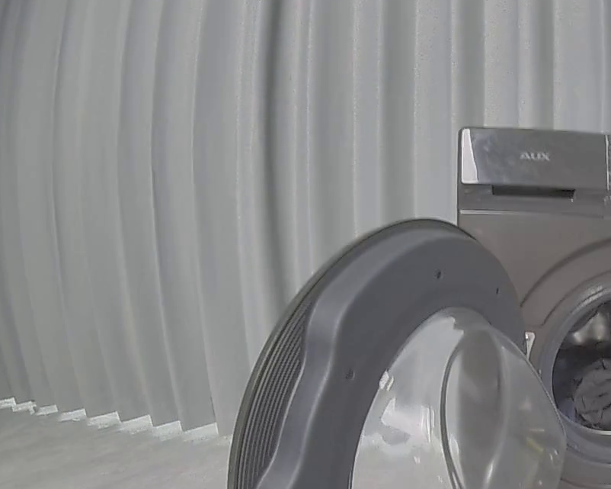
point (586, 398) depth - 56.0 cm
viewer distance to point (419, 175) - 109.5 cm
point (128, 454) z-depth - 134.6 cm
sensor-to-point (587, 481) distance - 46.2 cm
